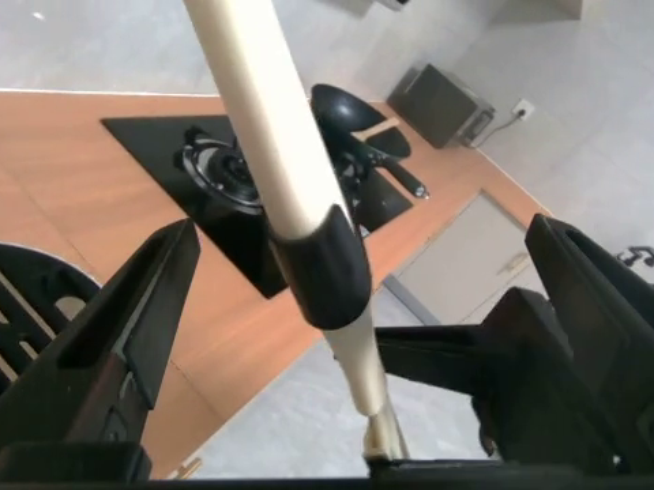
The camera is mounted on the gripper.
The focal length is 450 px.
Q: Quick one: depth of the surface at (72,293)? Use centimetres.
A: approximately 26.7 cm
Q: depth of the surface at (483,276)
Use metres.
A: approximately 1.877 m
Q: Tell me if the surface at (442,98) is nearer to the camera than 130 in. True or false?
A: true
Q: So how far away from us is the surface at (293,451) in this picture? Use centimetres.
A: approximately 144.6 cm
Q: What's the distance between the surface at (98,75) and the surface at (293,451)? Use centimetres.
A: approximately 121.5 cm
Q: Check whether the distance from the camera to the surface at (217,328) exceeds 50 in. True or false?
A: false
